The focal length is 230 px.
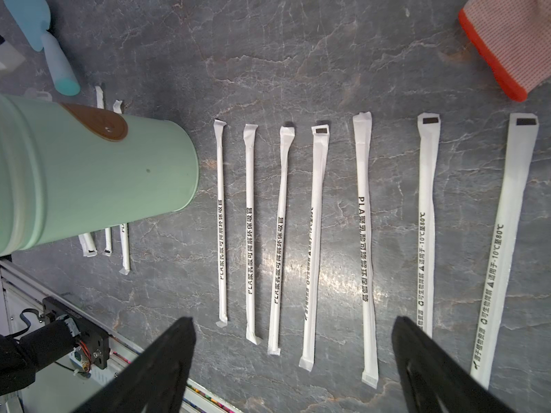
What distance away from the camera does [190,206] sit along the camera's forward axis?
11.50 inches

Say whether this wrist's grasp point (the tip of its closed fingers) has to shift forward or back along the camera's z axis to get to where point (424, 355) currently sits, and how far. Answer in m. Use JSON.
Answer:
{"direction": "back", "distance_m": 0.025}

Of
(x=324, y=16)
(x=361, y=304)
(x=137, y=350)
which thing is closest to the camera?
(x=324, y=16)

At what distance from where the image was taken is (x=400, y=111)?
0.570ft

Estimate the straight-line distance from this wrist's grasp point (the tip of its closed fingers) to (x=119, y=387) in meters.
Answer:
0.057

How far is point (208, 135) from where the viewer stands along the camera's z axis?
0.262 meters

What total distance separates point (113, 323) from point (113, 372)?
0.099m

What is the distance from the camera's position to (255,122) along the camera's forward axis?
9.18 inches

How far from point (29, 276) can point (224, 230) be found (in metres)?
0.557

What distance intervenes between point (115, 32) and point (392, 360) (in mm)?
466

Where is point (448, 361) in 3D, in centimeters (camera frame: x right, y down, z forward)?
(5.2, 4.4, 6.8)

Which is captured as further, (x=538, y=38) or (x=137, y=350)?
(x=137, y=350)

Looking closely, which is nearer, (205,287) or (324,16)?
(324,16)

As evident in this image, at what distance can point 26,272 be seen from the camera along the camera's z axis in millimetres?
547

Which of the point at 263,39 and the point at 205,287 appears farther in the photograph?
the point at 205,287

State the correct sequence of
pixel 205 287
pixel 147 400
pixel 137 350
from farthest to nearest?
pixel 137 350 → pixel 205 287 → pixel 147 400

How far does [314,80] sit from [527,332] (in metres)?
0.247

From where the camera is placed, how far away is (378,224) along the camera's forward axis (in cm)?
19.6

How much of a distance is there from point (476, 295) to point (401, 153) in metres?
0.118

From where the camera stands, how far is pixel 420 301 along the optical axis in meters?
0.186

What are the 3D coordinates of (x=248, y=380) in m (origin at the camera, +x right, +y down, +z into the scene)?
(-0.033, 0.203, 0.297)

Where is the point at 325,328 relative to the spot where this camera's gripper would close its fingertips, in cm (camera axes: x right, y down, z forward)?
(4.4, 6.6, 13.9)

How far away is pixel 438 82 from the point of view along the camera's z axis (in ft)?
0.525

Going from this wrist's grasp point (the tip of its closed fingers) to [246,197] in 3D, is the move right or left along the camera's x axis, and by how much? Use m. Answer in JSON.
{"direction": "left", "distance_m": 0.037}

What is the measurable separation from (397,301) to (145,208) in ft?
0.822

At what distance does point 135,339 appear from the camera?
397mm

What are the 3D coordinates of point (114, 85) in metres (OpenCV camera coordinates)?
(-0.213, -0.150, 0.320)
